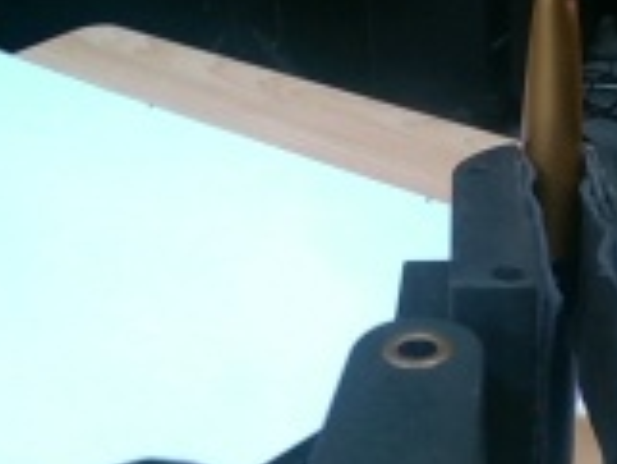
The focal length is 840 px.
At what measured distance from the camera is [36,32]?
1400mm

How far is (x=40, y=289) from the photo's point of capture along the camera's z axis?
1.247ft

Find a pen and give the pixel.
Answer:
(553,59)

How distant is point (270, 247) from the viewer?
383mm

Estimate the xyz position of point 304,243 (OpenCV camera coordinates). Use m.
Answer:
(0.000, 0.005, 0.382)

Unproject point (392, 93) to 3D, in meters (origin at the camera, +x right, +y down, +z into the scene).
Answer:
(0.175, -0.283, 1.700)

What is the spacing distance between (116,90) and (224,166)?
165 mm

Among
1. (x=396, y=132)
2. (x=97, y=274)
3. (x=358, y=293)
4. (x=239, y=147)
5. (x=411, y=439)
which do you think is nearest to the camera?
(x=411, y=439)

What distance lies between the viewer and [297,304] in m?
0.349

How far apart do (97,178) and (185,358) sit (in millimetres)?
151

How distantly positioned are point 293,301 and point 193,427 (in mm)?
69

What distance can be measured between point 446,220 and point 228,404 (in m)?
0.132

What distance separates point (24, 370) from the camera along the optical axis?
1.122 ft

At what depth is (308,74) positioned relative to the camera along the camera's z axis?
1.651 metres

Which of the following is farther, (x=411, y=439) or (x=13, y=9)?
(x=13, y=9)

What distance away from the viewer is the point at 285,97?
1.774ft

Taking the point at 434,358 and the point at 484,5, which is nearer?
the point at 434,358

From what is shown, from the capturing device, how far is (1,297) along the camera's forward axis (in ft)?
1.248
